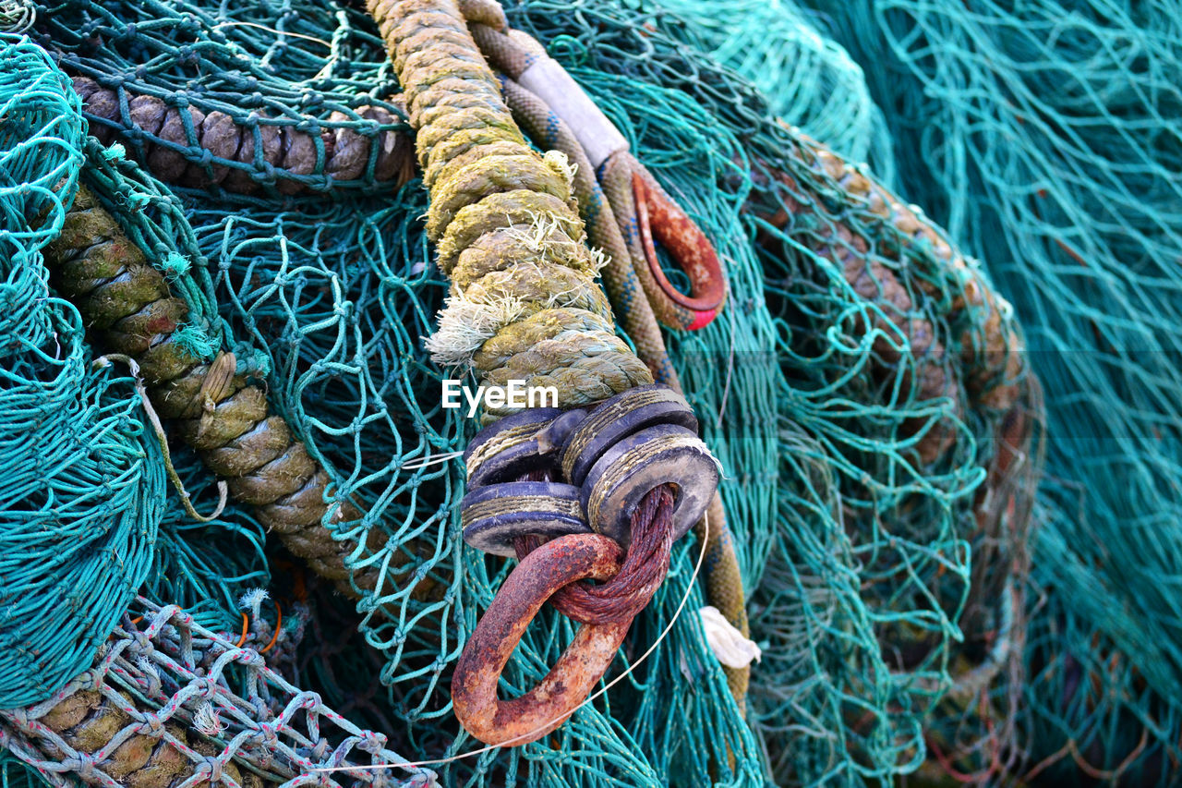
1. I need the width of the rubber washer at pixel (649, 473). I need it in cm.
Roughly 8.2 centimetres.
2. What size is the stack of rubber washer at pixel (584, 468) along its longest edge in cm?
Roughly 15.0 centimetres.
3. How far off is the rubber washer at pixel (649, 473) from whoever took this picture in cm?
Roughly 87.0 centimetres.
